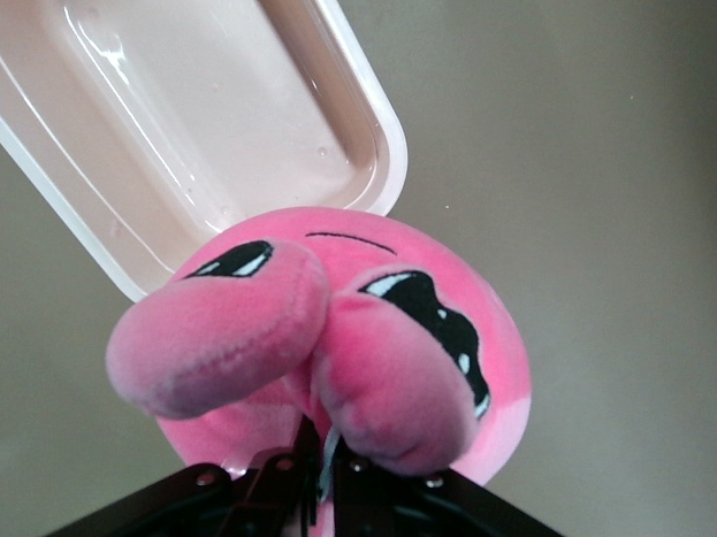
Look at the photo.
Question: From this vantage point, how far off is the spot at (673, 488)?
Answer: About 0.605 meters.

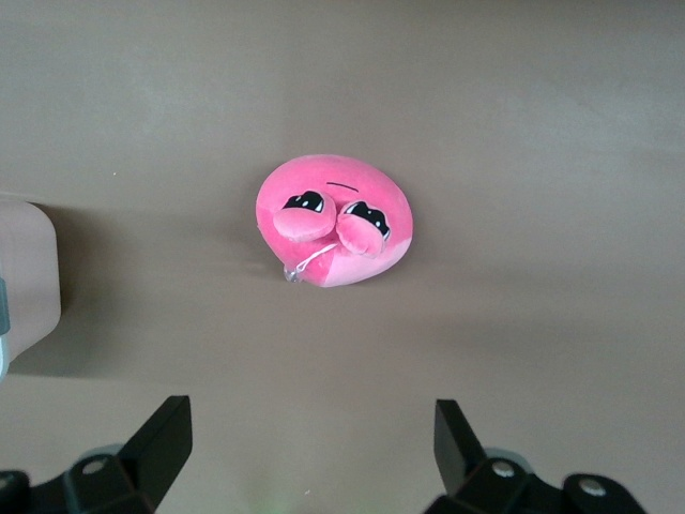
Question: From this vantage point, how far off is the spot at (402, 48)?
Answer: About 0.522 meters.

